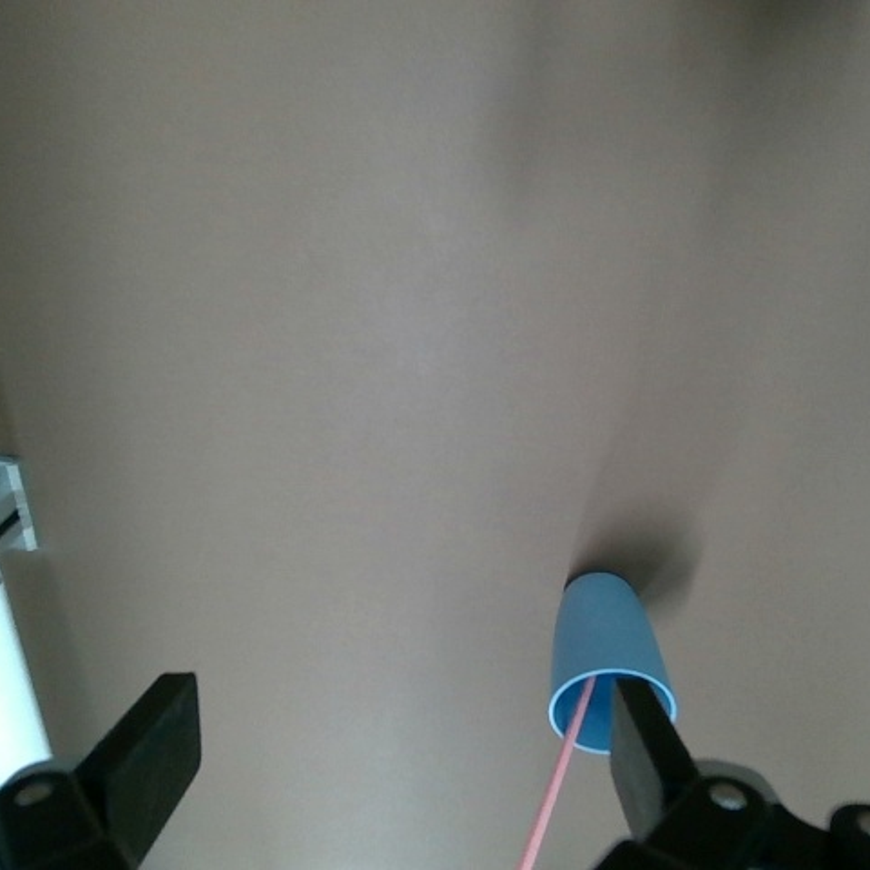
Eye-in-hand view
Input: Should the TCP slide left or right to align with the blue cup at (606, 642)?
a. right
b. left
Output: a. right
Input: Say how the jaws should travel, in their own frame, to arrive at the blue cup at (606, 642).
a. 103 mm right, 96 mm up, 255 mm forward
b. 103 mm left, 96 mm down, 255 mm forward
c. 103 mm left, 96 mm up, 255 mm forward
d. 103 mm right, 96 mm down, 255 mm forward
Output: d. 103 mm right, 96 mm down, 255 mm forward
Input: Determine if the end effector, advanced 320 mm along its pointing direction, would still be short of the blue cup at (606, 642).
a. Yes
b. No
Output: b. No
